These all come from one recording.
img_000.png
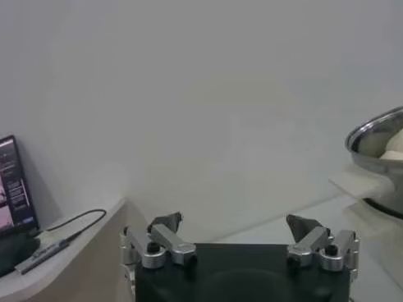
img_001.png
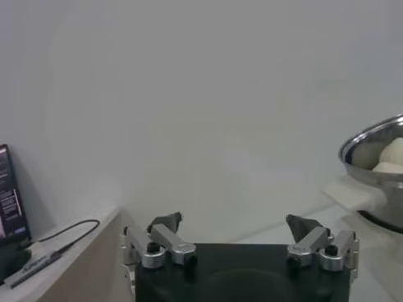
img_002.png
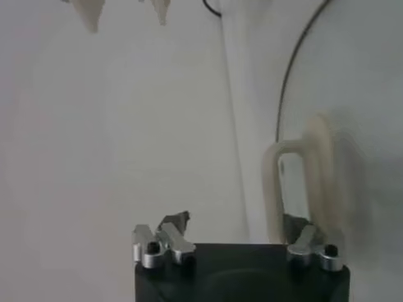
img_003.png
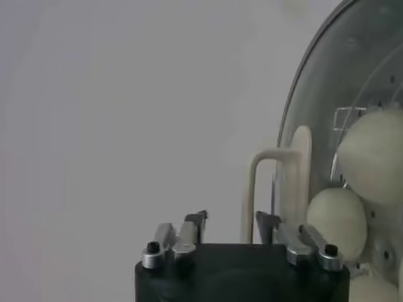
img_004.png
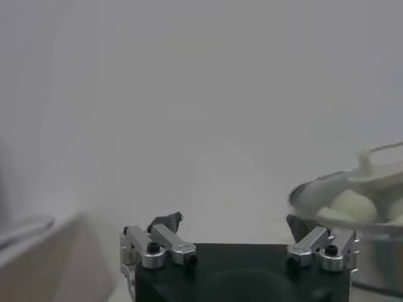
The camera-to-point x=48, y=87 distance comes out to 23 in.
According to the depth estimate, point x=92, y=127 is 23 in from the camera.
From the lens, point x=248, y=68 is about 22 in away.
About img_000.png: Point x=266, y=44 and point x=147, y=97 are 12 in apart.
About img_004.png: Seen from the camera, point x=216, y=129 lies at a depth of 23 in.
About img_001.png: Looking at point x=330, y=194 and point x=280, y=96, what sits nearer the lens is point x=330, y=194.
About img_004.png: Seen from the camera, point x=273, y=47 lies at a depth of 22 in.
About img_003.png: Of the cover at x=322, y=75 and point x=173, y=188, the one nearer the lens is the cover at x=322, y=75.
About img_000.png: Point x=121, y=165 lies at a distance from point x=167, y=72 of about 10 in.
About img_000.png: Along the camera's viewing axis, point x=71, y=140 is 29 in out.
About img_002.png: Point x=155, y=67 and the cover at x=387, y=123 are 18 in apart.
